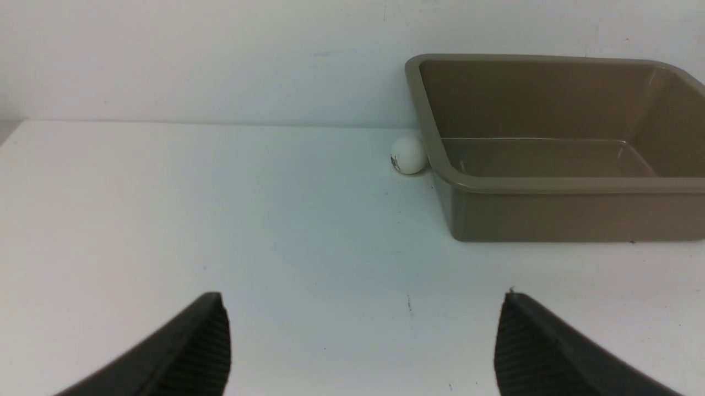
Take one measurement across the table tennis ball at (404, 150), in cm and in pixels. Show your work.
True size ≈ 4.1 cm
Endpoints: (399, 137), (415, 174)
Size in pixels = √((415 - 399)² + (174 - 137)²) = 40 px
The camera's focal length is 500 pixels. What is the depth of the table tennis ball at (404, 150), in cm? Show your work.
Distance from the camera = focal length × true size / size in pixels = 500 × 4.1 / 40 = 51.2 cm
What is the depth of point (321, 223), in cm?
46.5
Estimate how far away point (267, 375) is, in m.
0.34
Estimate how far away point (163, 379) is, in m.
0.08
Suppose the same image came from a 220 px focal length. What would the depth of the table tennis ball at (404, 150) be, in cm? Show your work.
Distance from the camera = focal length × true size / size in pixels = 220 × 4.1 / 40 = 22.5 cm
